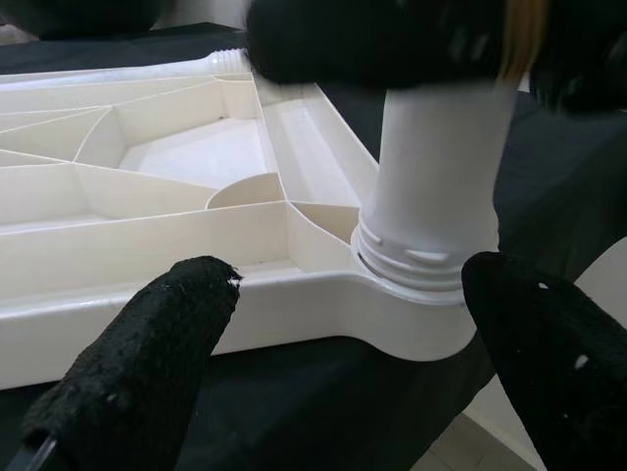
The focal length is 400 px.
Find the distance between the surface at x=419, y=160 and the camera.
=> Approx. 3.7 inches.
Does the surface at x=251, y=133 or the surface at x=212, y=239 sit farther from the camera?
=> The surface at x=251, y=133.
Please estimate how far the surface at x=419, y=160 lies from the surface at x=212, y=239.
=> Approx. 3.2 inches.
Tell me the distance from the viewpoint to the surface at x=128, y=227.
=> Approx. 5.3 inches.
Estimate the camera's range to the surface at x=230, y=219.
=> Approx. 5.6 inches.
